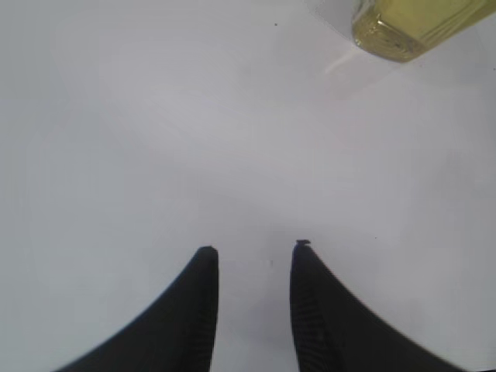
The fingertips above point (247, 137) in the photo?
No.
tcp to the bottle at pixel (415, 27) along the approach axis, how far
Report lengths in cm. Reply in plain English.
Ignoring sideways offset, the bottle at pixel (415, 27) is ahead of the fingertips along the gripper's pointing direction by 17.4 centimetres.
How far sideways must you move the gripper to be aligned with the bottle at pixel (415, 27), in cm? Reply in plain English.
Measured left/right from the fingertips, the bottle at pixel (415, 27) sits 10.8 centimetres to the right.
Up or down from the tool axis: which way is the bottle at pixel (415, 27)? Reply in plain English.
For pointing at the bottle at pixel (415, 27), the required vertical shift in gripper coordinates is up.
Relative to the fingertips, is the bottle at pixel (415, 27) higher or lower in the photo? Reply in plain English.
The bottle at pixel (415, 27) is higher in the photo.
